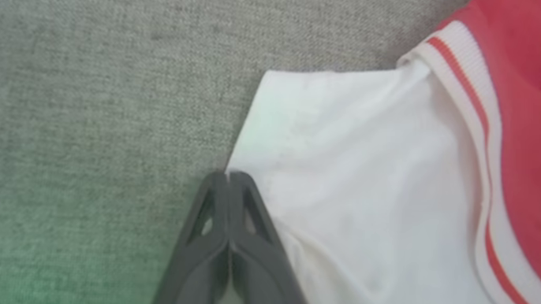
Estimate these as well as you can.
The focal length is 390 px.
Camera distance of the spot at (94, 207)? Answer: Approx. 3.5 inches.
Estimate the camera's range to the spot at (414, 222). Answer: Approx. 4.4 inches.
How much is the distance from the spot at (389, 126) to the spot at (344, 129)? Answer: Approx. 0.5 inches.
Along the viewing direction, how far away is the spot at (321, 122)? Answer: Approx. 4.3 inches.
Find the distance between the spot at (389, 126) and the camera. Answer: Approx. 4.5 inches.
